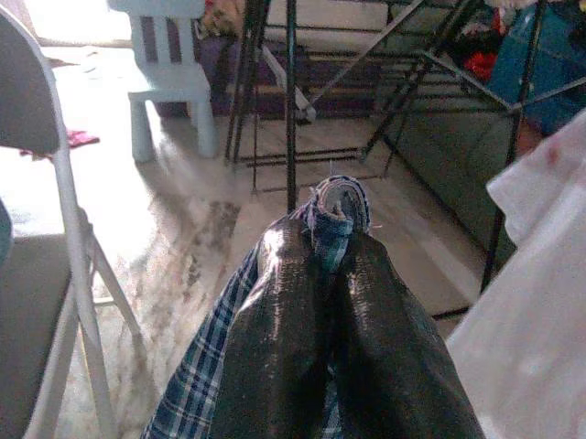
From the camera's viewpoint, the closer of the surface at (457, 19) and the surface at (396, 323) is the surface at (396, 323).
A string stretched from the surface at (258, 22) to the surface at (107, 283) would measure 0.61 m.
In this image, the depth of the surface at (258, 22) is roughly 0.81 m.
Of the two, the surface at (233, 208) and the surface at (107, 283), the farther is the surface at (233, 208).
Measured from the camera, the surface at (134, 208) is 1.10 m away.
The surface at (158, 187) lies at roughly 1.18 m from the camera.
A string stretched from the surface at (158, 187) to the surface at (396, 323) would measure 1.22 m.
